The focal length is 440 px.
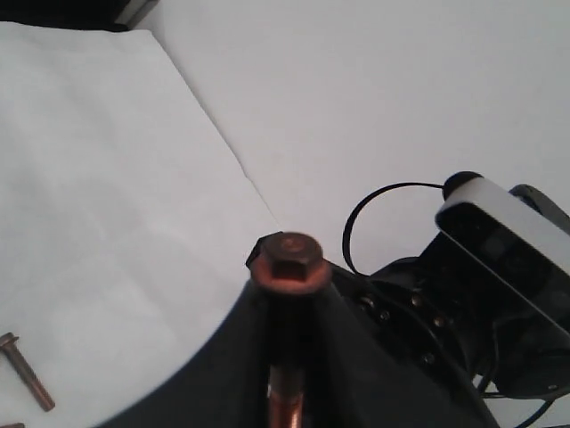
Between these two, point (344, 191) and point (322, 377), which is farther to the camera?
point (344, 191)

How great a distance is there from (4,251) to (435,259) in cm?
37.3

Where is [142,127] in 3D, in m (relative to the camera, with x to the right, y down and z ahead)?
(-0.204, -0.097, 0.632)

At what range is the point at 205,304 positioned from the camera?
1.841 ft

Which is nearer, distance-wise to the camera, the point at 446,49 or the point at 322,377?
the point at 322,377

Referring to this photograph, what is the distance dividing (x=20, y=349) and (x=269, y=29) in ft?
1.807

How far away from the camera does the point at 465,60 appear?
61.8cm

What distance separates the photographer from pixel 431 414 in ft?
0.203

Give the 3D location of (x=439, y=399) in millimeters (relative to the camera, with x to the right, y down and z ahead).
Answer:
(23, 31, 68)

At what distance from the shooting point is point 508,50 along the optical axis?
59.6cm

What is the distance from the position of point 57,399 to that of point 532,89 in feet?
2.141

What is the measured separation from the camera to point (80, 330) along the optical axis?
41.9 centimetres

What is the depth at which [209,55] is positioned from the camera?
29.78 inches

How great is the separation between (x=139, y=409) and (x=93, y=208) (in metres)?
0.479

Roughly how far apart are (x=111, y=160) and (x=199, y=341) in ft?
0.813

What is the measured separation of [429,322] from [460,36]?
531 millimetres

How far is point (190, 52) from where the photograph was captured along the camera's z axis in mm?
769

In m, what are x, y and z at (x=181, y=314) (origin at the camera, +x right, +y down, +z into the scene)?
(-0.124, 0.141, 0.523)

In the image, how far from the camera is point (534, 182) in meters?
0.630

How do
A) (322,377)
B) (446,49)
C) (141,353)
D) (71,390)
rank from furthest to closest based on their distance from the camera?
1. (446,49)
2. (141,353)
3. (71,390)
4. (322,377)

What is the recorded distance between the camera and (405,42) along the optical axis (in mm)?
638

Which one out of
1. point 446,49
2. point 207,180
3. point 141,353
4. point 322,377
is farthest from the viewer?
point 207,180

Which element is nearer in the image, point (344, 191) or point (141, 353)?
point (141, 353)
